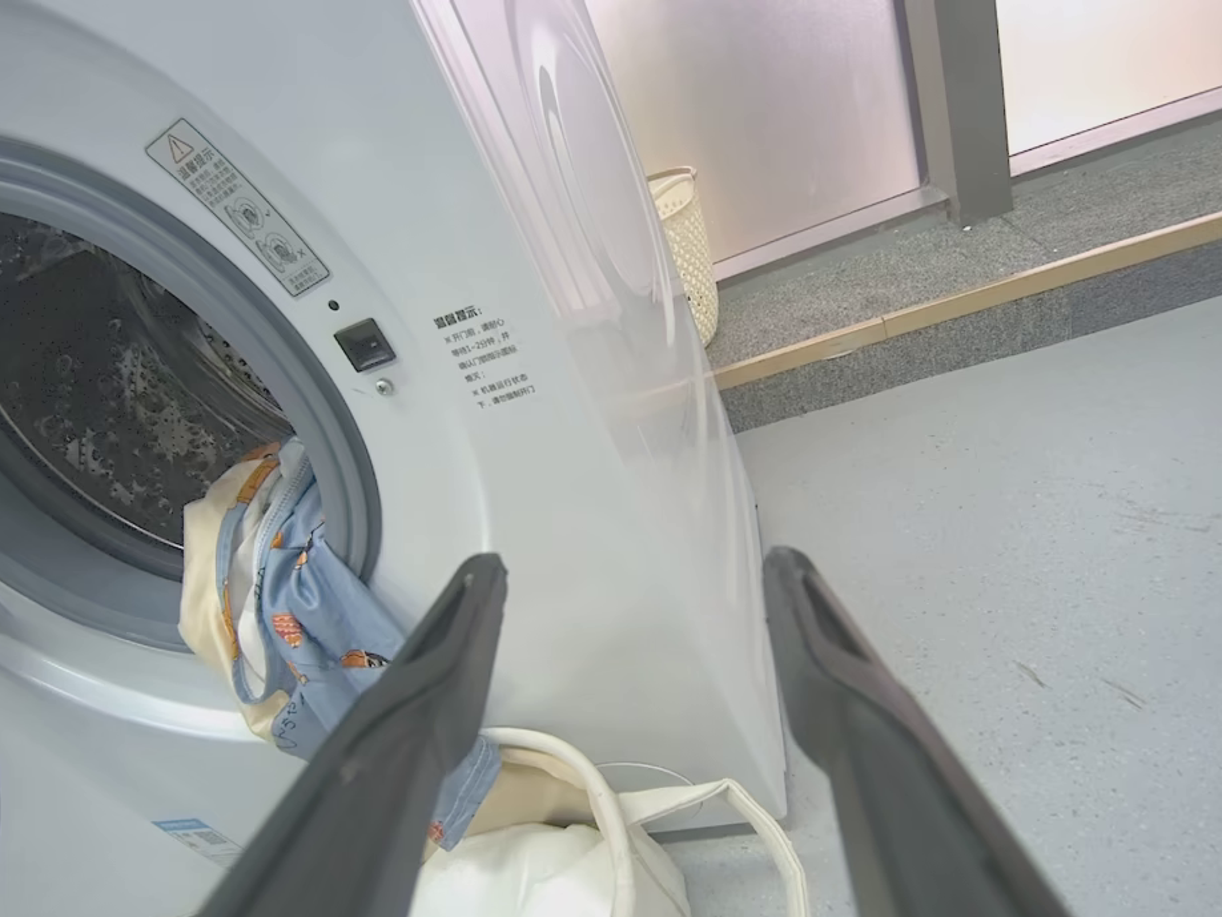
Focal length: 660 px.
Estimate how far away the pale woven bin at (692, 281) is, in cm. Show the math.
True size ≈ 25.8 cm
Edge pixels: (669, 169), (705, 343)
Size in pixels = √((705 - 669)² + (343 - 169)²) = 178 px
Depth = focal length × true size / size in pixels = 660 × 25.8 / 178 = 95.7 cm
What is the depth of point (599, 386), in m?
0.324
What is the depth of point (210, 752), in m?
0.527
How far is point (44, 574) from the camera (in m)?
0.448
